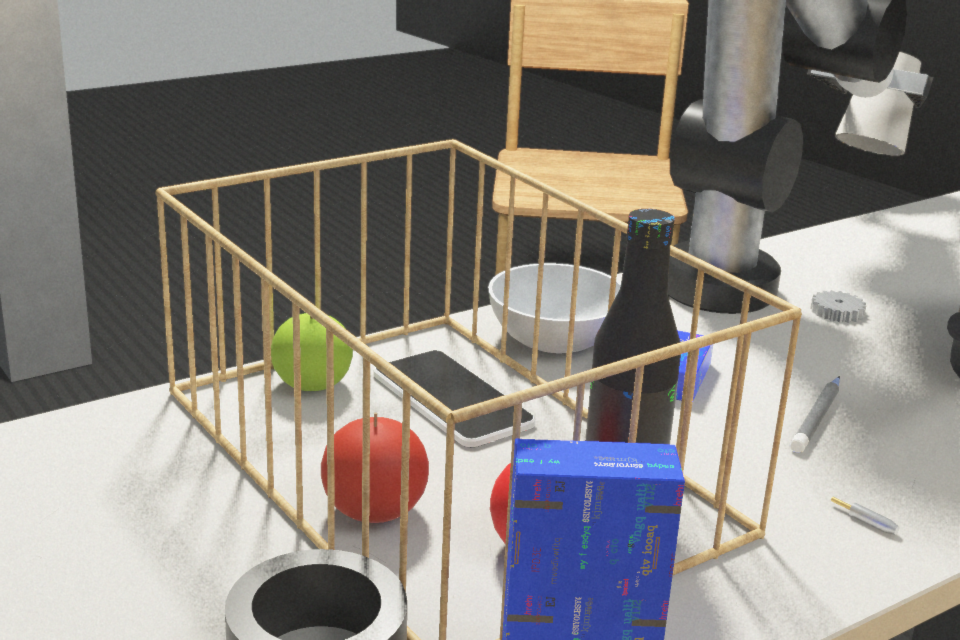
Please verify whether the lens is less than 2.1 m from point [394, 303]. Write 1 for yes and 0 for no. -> 0
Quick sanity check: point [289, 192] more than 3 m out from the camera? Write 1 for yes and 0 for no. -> 1
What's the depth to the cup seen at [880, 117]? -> 1.55 m
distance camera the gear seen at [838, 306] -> 1.27 m
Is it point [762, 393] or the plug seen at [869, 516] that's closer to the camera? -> the plug seen at [869, 516]
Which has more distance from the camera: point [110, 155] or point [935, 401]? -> point [110, 155]
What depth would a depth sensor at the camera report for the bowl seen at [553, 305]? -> 1.23 m
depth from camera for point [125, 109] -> 4.98 m
